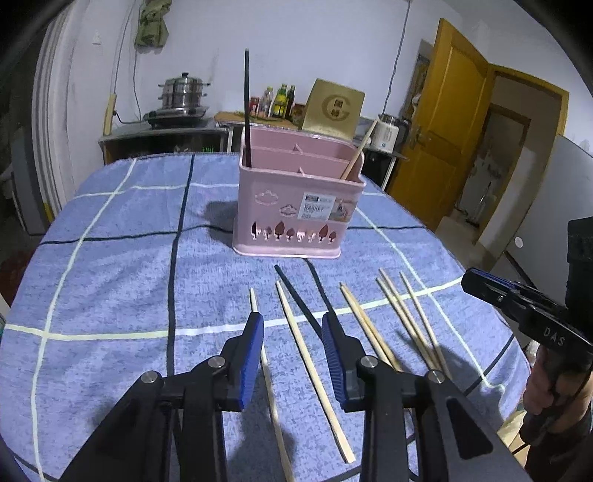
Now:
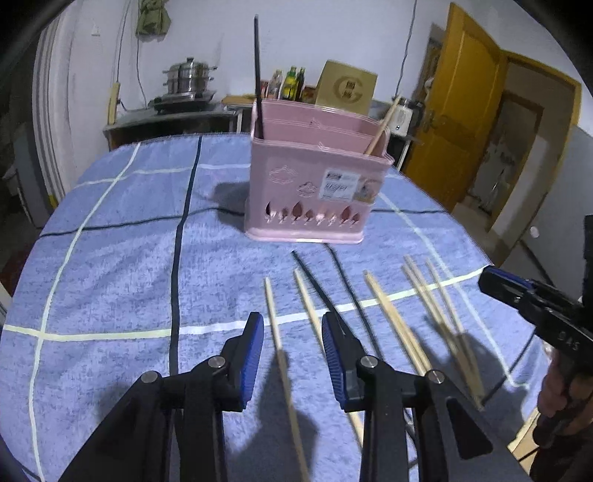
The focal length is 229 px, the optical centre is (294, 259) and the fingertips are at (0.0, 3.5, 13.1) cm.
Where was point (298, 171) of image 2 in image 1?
[281, 194]
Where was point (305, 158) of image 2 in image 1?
[287, 183]
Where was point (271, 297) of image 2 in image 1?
[255, 305]
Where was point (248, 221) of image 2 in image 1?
[236, 238]
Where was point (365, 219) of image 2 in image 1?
[341, 236]
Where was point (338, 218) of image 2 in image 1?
[317, 235]
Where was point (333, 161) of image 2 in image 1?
[311, 185]
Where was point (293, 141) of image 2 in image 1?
[276, 168]
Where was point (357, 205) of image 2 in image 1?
[333, 224]
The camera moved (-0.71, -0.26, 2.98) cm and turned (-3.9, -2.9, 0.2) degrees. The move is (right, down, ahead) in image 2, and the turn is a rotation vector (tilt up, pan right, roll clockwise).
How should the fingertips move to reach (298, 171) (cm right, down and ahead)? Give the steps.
Match in image 1: (281, 194)
Lens distortion: small
Without the rotation = (281, 194) rotated by (3.9, 2.9, -0.2) degrees = (292, 177)
Disparity in x = 292 - 298 = -6 px, too small to triangulate
Estimated depth ≈ 20.1 cm
Right of the camera ≈ 0.4 cm
Down from the camera ≈ -8.2 cm
Offset = (right, down, depth) - fingertips = (0.4, -8.2, 20.1) - (0.0, 3.5, 13.1) = (0.4, -11.7, 7.0) cm
Between the fingers? no
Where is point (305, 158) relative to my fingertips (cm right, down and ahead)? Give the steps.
Match in image 1: (287, 183)
Lens distortion: small
Without the rotation = (287, 183) rotated by (3.9, 2.9, -0.2) degrees = (298, 165)
Disparity in x = 298 - 305 = -7 px, too small to triangulate
Estimated depth ≈ 19.2 cm
Right of the camera ≈ 1.0 cm
Down from the camera ≈ -9.1 cm
Offset = (right, down, depth) - fingertips = (1.0, -9.1, 19.2) - (0.0, 3.5, 13.1) = (1.0, -12.6, 6.1) cm
Between the fingers? no
